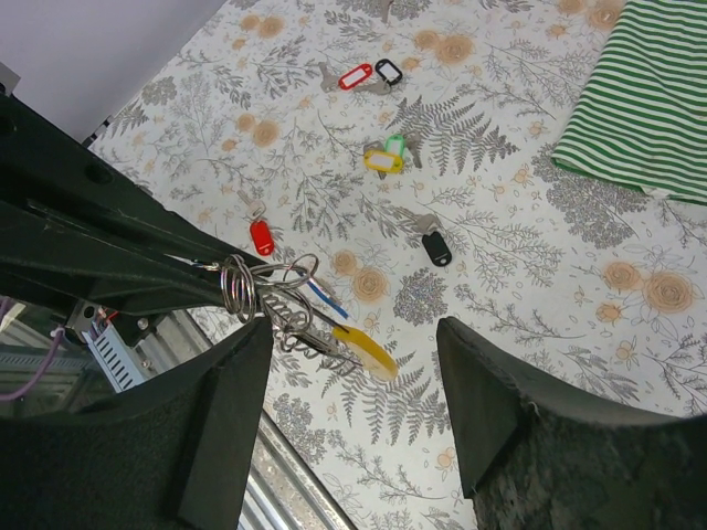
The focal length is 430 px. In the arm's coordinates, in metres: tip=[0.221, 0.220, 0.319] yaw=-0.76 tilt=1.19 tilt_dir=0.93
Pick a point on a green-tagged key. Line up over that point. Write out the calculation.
Green-tagged key: at (396, 142)
Spot straight below the gripper: (448, 377)
Gap right in the picture ≈ -0.042 m
Gap up in the picture ≈ 0.271 m
Picture right, in the arm's axes = (cos(yaw), sin(yaw)) = (cos(-0.76), sin(-0.76)) = (0.725, -0.689)
Picture up, in the arm's axes = (-sin(yaw), cos(yaw)) = (0.689, 0.725)
Move = gap right × picture right + gap up × picture up = -0.042 × (0.725, -0.689) + 0.271 × (0.689, 0.725) = (0.156, 0.225) m
Target = tip + move = (0.221, 0.220) + (0.156, 0.225) = (0.377, 0.445) m
Length of the move = √(0.156² + 0.225²) = 0.274 m
Already lined up (within 0.02 m)? 0.274 ≥ 0.02, so no
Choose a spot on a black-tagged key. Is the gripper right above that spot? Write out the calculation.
Black-tagged key: at (433, 242)
Spot straight below the gripper: (448, 377)
Gap right in the picture ≈ -0.006 m
Gap up in the picture ≈ 0.141 m
Picture right, in the arm's axes = (cos(yaw), sin(yaw)) = (cos(-0.76), sin(-0.76)) = (0.725, -0.689)
Picture up, in the arm's axes = (-sin(yaw), cos(yaw)) = (0.689, 0.725)
Move = gap right × picture right + gap up × picture up = -0.006 × (0.725, -0.689) + 0.141 × (0.689, 0.725) = (0.093, 0.106) m
Target = tip + move = (0.221, 0.220) + (0.093, 0.106) = (0.314, 0.326) m
Length of the move = √(0.093² + 0.106²) = 0.141 m
Lined up (within 0.02 m)? 0.141 ≥ 0.02, so no
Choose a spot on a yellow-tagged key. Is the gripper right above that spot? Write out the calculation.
Yellow-tagged key: at (379, 160)
Spot straight below the gripper: (448, 377)
Gap right in the picture ≈ -0.062 m
Gap up in the picture ≈ 0.250 m
Picture right, in the arm's axes = (cos(yaw), sin(yaw)) = (cos(-0.76), sin(-0.76)) = (0.725, -0.689)
Picture up, in the arm's axes = (-sin(yaw), cos(yaw)) = (0.689, 0.725)
Move = gap right × picture right + gap up × picture up = -0.062 × (0.725, -0.689) + 0.250 × (0.689, 0.725) = (0.127, 0.224) m
Target = tip + move = (0.221, 0.220) + (0.127, 0.224) = (0.348, 0.444) m
Length of the move = √(0.127² + 0.224²) = 0.257 m
Lined up (within 0.02 m)? 0.257 ≥ 0.02, so no
